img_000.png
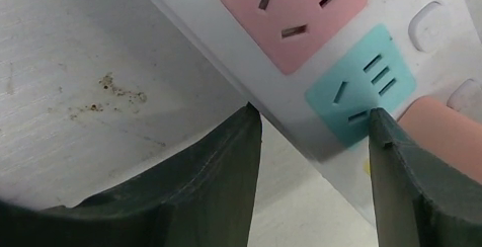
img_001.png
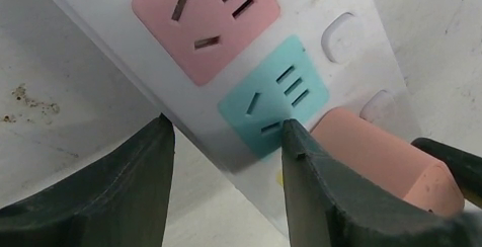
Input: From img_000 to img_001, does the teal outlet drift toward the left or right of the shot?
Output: Left.
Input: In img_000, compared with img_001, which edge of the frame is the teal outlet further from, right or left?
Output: Left.
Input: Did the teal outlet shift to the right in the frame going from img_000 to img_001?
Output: No.
